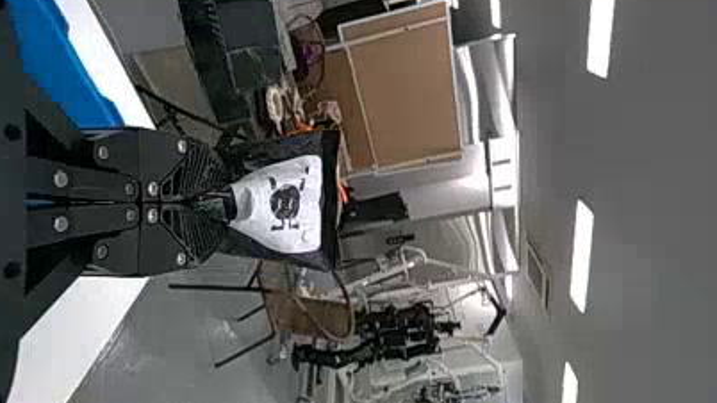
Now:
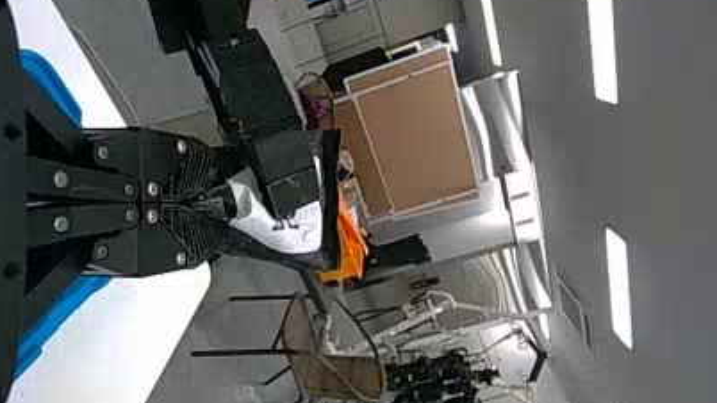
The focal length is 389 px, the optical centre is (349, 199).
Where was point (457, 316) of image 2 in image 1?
[427, 271]
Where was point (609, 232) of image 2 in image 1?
[579, 206]
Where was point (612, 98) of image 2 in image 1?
[602, 72]
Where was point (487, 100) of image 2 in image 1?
[481, 62]
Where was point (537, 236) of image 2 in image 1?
[513, 203]
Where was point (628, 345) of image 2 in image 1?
[581, 310]
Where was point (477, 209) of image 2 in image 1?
[458, 172]
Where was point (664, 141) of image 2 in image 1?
[644, 120]
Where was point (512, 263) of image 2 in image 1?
[486, 226]
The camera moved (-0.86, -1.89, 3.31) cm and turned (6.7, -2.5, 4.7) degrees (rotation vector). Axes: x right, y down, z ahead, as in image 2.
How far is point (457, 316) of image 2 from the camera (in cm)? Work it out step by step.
In image 1: (427, 271)
Lens distortion: small
Without the rotation = (427, 271) rotated by (-6.7, 2.5, -4.7) degrees = (455, 313)
Parallax in y = 313 - 316 = -3 px, too small to triangulate
Depth by eye ~ 460.4 cm
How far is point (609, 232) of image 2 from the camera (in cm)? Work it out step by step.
In image 1: (579, 206)
Lens distortion: small
Without the rotation = (579, 206) rotated by (-6.7, 2.5, -4.7) degrees = (606, 232)
Parallax in x = 606 - 609 = -3 px, too small to triangulate
Depth by eye ~ 336.7 cm
